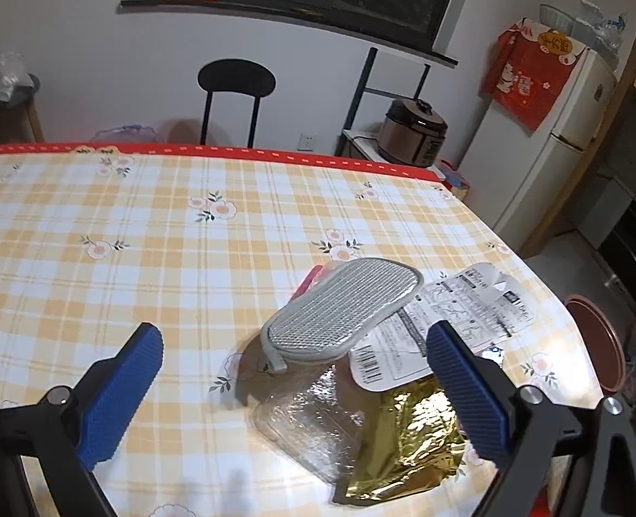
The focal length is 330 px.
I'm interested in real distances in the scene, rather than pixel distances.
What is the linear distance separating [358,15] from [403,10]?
0.876 ft

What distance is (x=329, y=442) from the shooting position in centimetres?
24.6

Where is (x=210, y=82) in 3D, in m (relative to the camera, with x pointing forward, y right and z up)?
(0.883, -0.326, 0.538)

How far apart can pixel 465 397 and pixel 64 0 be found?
135.7 cm

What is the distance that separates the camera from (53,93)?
32.54 inches

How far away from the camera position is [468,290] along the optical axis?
11.36 inches

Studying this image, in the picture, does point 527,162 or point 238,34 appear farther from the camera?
point 527,162

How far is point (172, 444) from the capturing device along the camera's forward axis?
226 millimetres

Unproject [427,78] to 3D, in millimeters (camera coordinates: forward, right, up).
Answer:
(1467, 578, 908)

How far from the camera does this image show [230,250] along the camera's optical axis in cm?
39.3

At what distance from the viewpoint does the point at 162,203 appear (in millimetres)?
414

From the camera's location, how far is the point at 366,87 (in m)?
1.392

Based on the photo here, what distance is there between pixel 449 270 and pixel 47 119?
4.620ft

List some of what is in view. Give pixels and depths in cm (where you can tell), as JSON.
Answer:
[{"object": "yellow checked cloth", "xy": [134, 239], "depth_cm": 35.9}, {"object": "black chair", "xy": [236, 77], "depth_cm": 89.0}, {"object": "clear plastic tray", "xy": [313, 423]}, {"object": "white printed lid", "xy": [454, 320]}, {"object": "gold foil wrapper", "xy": [405, 451], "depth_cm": 23.0}]

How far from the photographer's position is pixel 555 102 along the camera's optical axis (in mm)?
1173

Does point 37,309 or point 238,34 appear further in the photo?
point 238,34

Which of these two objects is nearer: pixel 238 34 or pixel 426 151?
pixel 238 34

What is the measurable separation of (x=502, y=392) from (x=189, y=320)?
0.300 meters
